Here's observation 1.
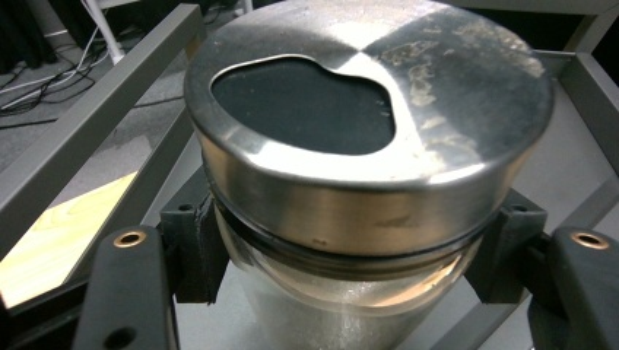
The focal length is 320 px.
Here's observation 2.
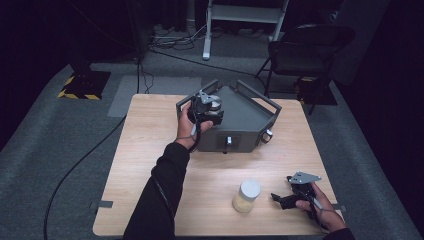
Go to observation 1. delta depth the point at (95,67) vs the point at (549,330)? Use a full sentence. With the point at (549,330) set to zero depth, the point at (95,67) sits at 187.8 cm.
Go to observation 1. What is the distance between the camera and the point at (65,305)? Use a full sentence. The camera sees the point at (65,305) at a depth of 6.8 cm.
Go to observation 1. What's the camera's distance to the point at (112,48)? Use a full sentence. The point at (112,48) is at a depth of 199.1 cm.
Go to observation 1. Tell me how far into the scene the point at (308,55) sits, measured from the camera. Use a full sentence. By my estimate, the point at (308,55) is 6.8 cm from the camera.
